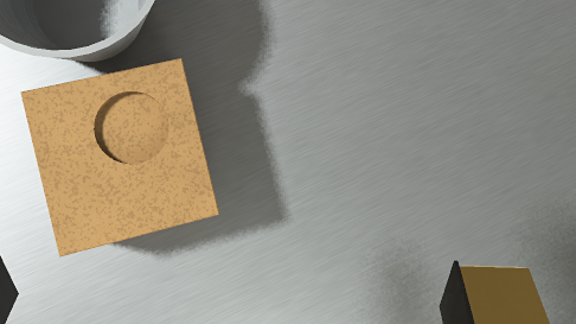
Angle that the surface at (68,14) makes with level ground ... 0 degrees
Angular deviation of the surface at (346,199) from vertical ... 90 degrees
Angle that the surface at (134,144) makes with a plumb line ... 90 degrees
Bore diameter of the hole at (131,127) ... 3.2 centimeters
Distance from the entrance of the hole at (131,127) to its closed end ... 0.5 centimeters
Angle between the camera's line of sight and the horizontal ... 79 degrees
